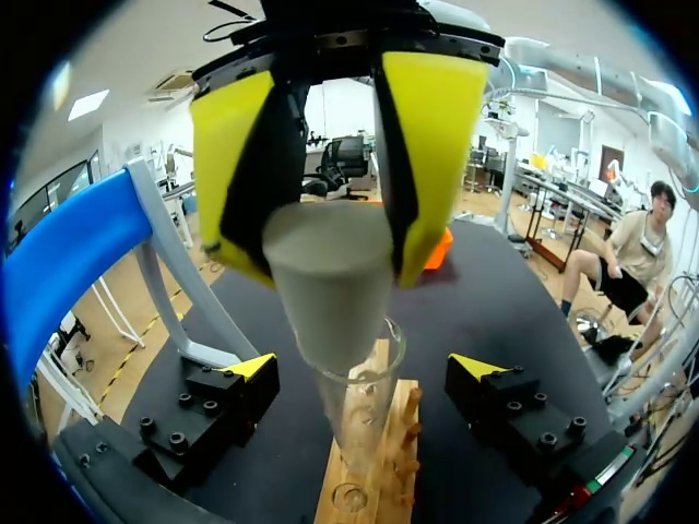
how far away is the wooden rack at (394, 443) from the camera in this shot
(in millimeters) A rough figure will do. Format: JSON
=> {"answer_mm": 176}
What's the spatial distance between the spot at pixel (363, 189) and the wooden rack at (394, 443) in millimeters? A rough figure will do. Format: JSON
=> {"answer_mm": 3928}
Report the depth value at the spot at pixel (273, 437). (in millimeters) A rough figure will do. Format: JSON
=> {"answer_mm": 188}
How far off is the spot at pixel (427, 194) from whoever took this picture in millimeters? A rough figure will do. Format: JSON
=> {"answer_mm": 64}
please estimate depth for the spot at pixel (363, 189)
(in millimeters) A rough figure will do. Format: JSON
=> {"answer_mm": 3769}
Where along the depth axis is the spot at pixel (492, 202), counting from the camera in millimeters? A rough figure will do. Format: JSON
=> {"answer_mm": 3389}
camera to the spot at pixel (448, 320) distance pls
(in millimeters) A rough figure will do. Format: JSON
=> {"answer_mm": 325}
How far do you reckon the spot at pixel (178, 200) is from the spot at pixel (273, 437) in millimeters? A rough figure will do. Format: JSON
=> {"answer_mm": 3042}
